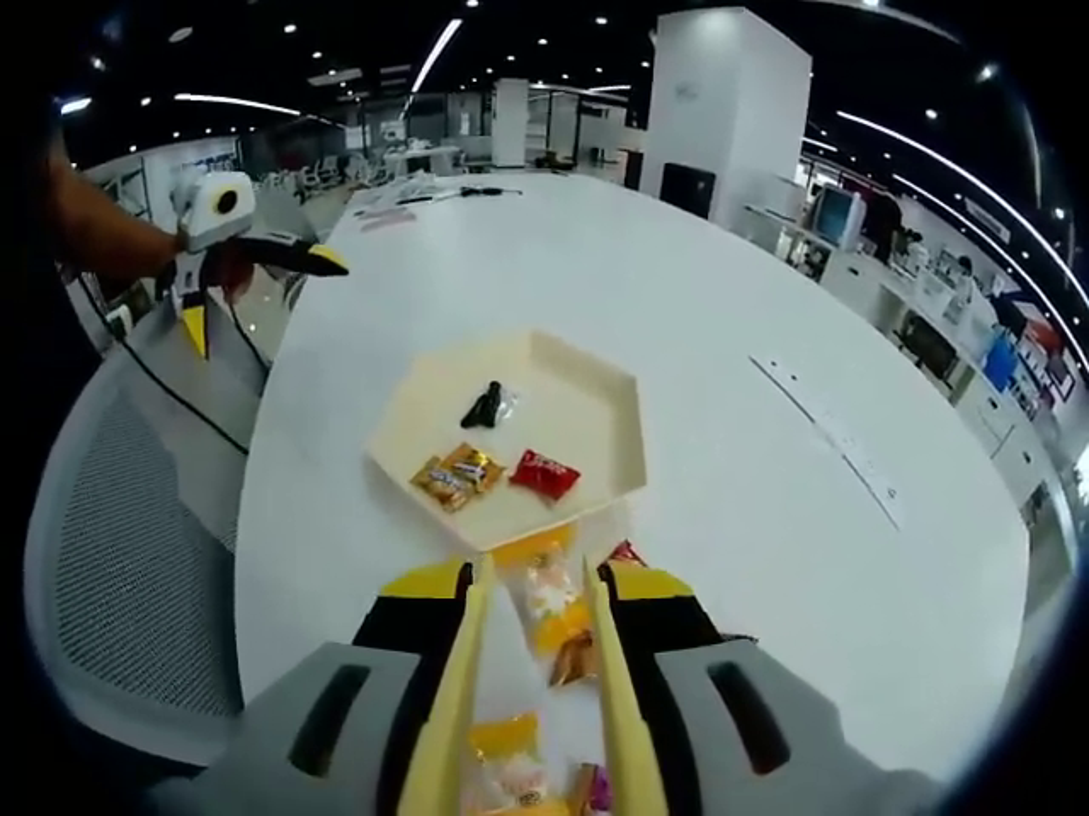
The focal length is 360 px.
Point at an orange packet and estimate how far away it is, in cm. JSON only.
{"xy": [460, 470], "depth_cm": 25.0}
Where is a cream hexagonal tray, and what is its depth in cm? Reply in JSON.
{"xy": [599, 405], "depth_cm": 31.5}
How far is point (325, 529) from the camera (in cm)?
21.8
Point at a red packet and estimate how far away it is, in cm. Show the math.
Pixel: (545, 475)
Edge pixels: (518, 465), (571, 488)
Size in the image = √((571 − 518)² + (488 − 465)²) = 58 px
Physical size ≈ 4.2 cm
Distance = focal length × physical size ÷ size in the image = 360 × 4.2 ÷ 58 = 26.1 cm
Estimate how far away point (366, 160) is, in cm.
462.9
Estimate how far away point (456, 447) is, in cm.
27.5
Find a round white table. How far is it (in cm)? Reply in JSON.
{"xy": [766, 289], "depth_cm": 61.2}
